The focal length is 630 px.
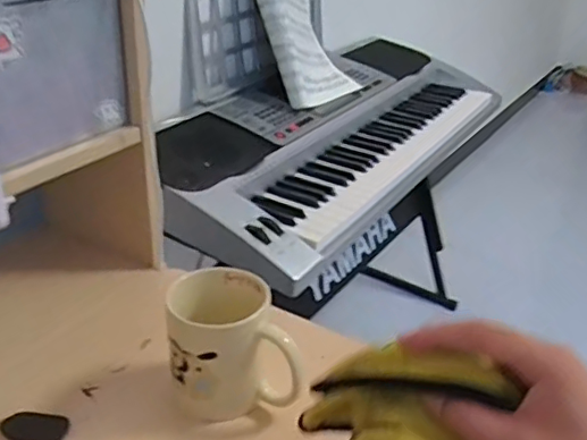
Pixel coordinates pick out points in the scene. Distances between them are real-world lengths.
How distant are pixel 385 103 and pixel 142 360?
950mm

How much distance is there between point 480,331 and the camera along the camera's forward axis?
31.5 cm

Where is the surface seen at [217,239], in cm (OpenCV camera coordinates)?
(-10.6, 2.8, 88.0)

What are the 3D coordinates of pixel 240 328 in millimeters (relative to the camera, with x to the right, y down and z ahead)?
(-40, 82, 476)

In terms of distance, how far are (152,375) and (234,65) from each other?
81.1 centimetres

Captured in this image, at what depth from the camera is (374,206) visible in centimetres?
100.5

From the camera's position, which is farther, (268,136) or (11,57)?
(268,136)

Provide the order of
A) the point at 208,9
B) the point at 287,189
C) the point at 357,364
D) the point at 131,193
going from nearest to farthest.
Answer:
1. the point at 357,364
2. the point at 131,193
3. the point at 287,189
4. the point at 208,9

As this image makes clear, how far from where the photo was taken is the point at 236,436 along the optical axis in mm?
497

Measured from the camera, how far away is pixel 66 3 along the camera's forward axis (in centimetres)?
52.9

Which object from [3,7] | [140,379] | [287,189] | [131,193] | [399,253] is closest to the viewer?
[3,7]

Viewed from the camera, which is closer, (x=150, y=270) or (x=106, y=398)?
(x=106, y=398)

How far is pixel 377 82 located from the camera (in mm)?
1407

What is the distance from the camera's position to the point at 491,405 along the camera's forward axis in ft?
1.004

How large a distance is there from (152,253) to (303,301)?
0.646m

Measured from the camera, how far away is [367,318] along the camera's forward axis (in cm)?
198.7

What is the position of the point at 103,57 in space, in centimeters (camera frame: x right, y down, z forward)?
(-17.5, -15.0, 58.3)

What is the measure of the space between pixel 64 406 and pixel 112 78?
29.9 cm

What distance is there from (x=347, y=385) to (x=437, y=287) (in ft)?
4.935

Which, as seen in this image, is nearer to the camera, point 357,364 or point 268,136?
point 357,364

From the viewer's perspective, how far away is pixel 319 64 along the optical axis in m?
1.307

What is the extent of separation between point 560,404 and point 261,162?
30.14 inches

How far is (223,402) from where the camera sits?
1.618 feet
